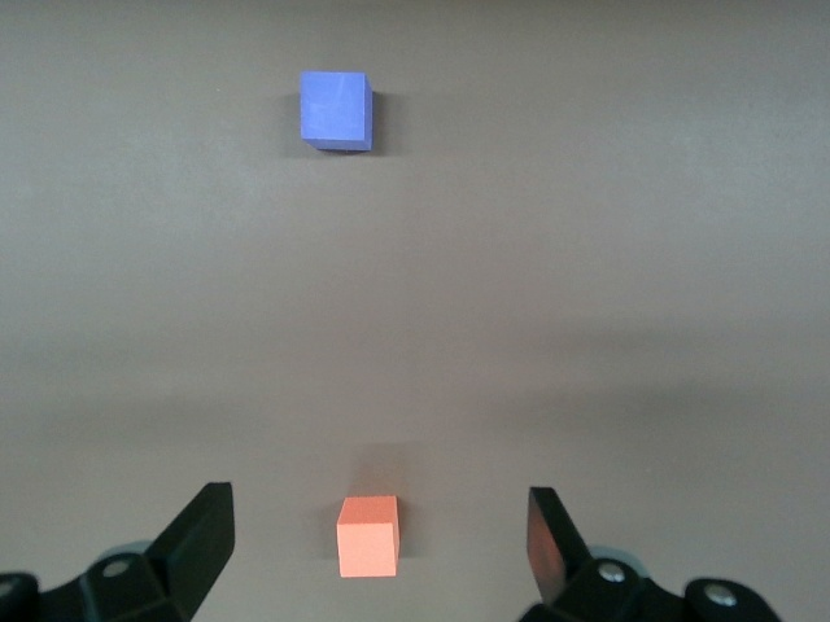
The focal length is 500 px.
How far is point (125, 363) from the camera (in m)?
0.56
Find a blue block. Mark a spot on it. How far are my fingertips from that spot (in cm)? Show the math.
Where the fingertips would meet: at (385, 495), depth ~ 16.4 cm
Blue block: at (335, 97), depth ~ 45.5 cm
Ahead = object depth - fingertip depth = 45.5 - 16.4 = 29.1 cm
Right of the fingertips ~ -6.5 cm
Down from the fingertips ~ -25.6 cm
Straight-line distance = sqrt(ahead**2 + right**2 + down**2) = sqrt(29.1**2 + (-6.5)**2 + (-25.6)**2) = 39.3 cm
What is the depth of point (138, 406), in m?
0.57
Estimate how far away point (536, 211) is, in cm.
52.9
